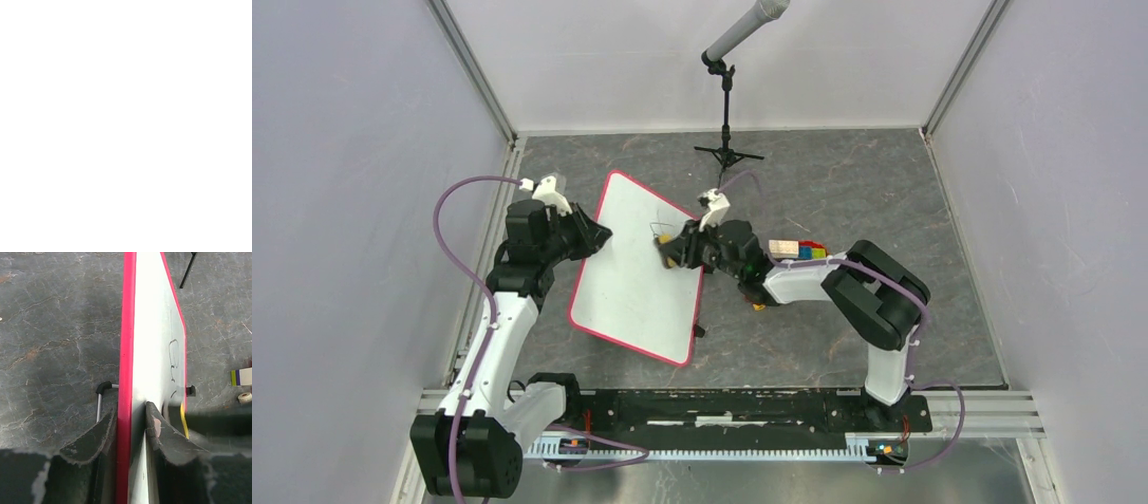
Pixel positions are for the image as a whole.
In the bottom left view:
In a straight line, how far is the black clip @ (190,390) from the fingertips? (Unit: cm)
24.6

